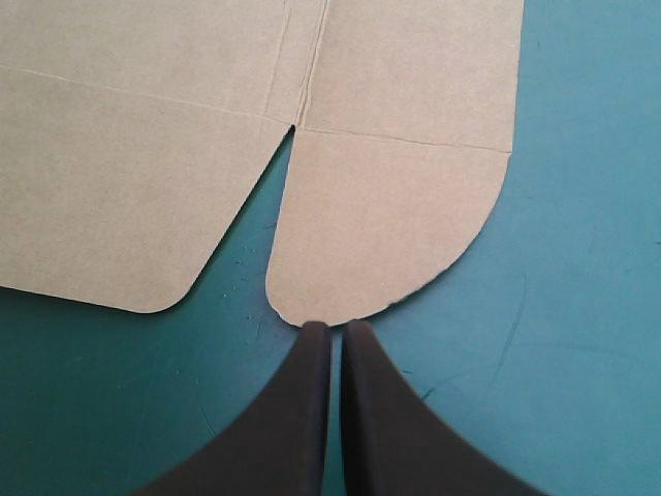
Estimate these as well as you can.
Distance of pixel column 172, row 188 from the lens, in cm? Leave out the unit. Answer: 23.0
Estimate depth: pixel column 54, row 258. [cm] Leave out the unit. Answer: 22.3
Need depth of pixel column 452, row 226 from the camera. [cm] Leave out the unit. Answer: 21.5
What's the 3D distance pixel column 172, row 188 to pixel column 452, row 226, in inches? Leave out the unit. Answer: 4.9
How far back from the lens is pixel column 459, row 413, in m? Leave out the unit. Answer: 0.190
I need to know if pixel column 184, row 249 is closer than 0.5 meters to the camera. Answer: yes
